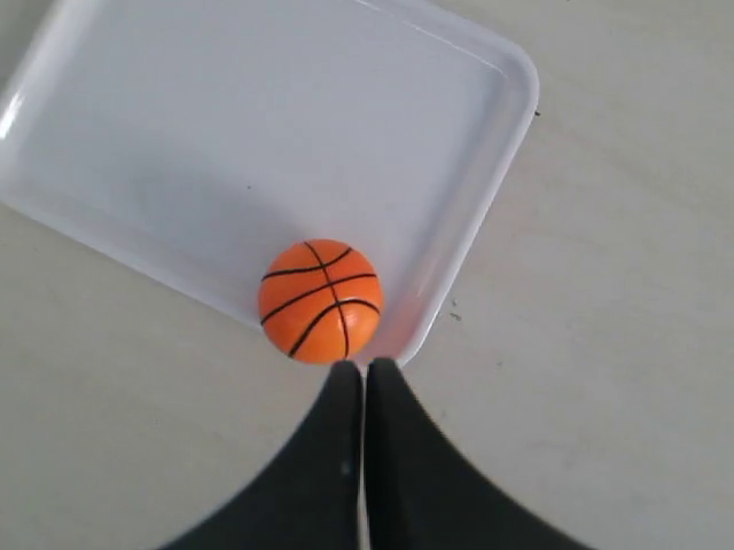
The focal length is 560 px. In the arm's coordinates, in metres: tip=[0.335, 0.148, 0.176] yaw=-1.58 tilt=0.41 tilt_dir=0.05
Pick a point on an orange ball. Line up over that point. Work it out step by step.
Orange ball: at (319, 298)
Spot straight below the gripper: (366, 337)
Offset right in the picture ≈ -0.020 m
Offset up in the picture ≈ 0.018 m
Picture right, in the arm's axes = (cos(yaw), sin(yaw)) = (cos(-1.58), sin(-1.58)) = (-0.009, -1.000)
Picture up, in the arm's axes = (-sin(yaw), cos(yaw)) = (1.000, -0.009)
Move = offset right × picture right + offset up × picture up = -0.020 × (-0.009, -1.000) + 0.018 × (1.000, -0.009) = (0.018, 0.020) m
New position = tip + move = (0.335, 0.148) + (0.018, 0.020) = (0.353, 0.168) m
Distance to move = √(0.018² + 0.020²) = 0.027 m
Already lined up (within 0.02 m)? 0.027 ≥ 0.02, so no
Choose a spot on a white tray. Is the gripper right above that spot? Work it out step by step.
White tray: at (231, 138)
Spot straight below the gripper: (366, 337)
Offset right in the picture ≈ -0.078 m
Offset up in the picture ≈ 0.105 m
Picture right, in the arm's axes = (cos(yaw), sin(yaw)) = (cos(-1.58), sin(-1.58)) = (-0.009, -1.000)
Picture up, in the arm's axes = (-sin(yaw), cos(yaw)) = (1.000, -0.009)
Move = offset right × picture right + offset up × picture up = -0.078 × (-0.009, -1.000) + 0.105 × (1.000, -0.009) = (0.106, 0.077) m
New position = tip + move = (0.335, 0.148) + (0.106, 0.077) = (0.441, 0.225) m
Distance to move = √(0.106² + 0.077²) = 0.131 m
Lined up (within 0.02 m)? 0.131 ≥ 0.02, so no
